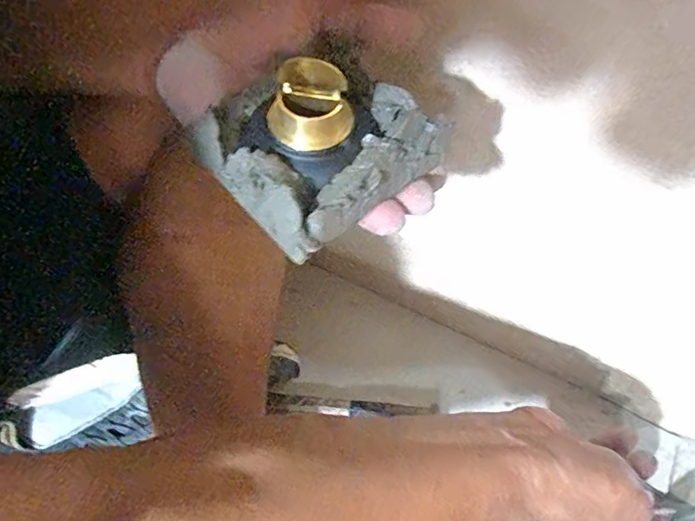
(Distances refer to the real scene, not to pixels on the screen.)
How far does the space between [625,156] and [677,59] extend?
0.064 metres

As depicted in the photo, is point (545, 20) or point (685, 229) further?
point (685, 229)

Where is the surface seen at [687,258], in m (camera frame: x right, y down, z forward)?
(0.230, -0.002, 0.351)

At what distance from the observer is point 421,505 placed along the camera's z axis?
0.838ft

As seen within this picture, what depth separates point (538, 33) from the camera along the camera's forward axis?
1.021 feet

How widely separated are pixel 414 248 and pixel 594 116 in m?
0.209

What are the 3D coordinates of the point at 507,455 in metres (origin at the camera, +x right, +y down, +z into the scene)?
(0.092, 0.113, 0.295)

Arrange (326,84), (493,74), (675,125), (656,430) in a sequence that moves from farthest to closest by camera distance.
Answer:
(656,430) > (493,74) > (675,125) > (326,84)

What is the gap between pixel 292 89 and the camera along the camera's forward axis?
9.01 inches

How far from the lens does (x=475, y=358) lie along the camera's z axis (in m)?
0.523

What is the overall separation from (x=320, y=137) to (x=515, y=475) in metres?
0.214

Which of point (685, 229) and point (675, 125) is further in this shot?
point (685, 229)

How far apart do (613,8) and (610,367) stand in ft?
0.998

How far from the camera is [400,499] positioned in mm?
248

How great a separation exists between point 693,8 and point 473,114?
0.442 ft

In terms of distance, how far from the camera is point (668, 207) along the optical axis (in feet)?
1.104

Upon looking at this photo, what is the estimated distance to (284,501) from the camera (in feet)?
0.742

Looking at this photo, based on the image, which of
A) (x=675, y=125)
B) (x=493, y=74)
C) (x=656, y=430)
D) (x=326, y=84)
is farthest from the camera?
(x=656, y=430)

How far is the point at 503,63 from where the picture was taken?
332 millimetres

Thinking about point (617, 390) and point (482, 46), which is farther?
point (617, 390)

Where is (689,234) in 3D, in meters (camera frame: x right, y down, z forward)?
(0.224, -0.017, 0.341)

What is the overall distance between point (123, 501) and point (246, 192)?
144mm

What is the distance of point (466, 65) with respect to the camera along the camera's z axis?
13.50 inches
